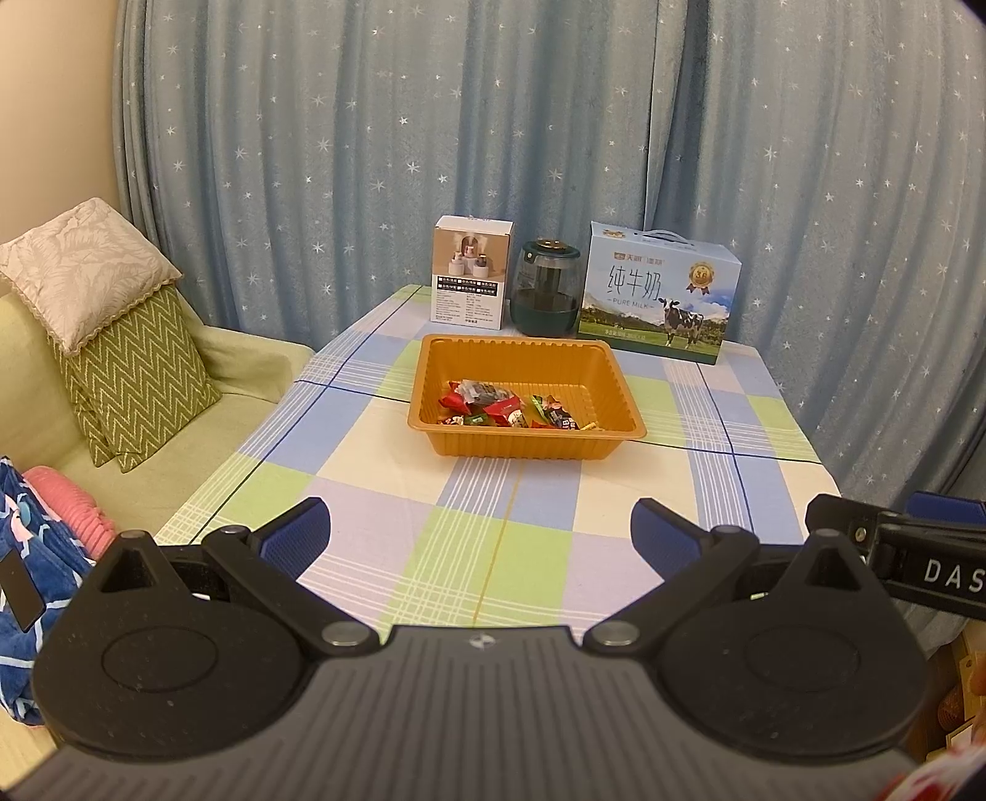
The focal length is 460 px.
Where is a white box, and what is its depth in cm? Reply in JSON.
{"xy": [472, 278], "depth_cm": 81.2}
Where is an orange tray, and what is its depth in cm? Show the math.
Pixel: (524, 447)
Opposite edges: (411, 394), (633, 400)
Size in pixels = sqrt((633 - 411)^2 + (400 - 394)^2) = 222 px
Actual size: about 27.7 cm
Depth = focal length * actual size / size in pixels = 460 * 27.7 / 222 = 57.4 cm
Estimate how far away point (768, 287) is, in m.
0.86
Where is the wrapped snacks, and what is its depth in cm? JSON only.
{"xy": [515, 410], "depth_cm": 56.7}
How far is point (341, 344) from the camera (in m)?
0.77
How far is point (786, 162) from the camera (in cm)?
72.3
